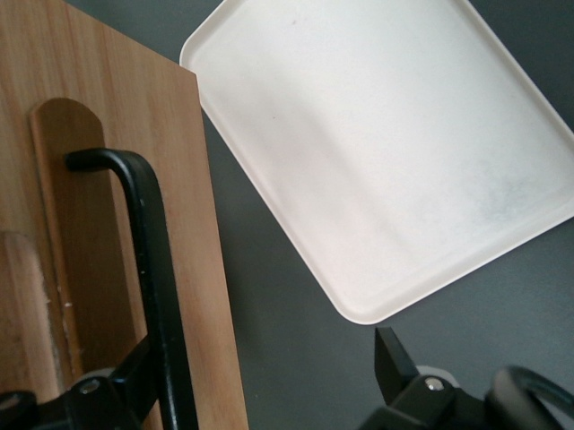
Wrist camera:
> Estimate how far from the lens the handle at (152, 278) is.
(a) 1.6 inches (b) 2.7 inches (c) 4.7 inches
c
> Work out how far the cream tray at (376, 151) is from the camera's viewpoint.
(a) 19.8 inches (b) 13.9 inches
b
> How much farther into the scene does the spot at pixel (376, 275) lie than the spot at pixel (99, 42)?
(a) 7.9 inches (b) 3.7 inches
a
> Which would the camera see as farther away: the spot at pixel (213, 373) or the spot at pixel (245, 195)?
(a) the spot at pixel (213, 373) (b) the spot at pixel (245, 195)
b
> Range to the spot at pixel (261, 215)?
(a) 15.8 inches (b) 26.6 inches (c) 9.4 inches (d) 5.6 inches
a
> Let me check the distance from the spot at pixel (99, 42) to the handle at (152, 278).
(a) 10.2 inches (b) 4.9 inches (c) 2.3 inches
b
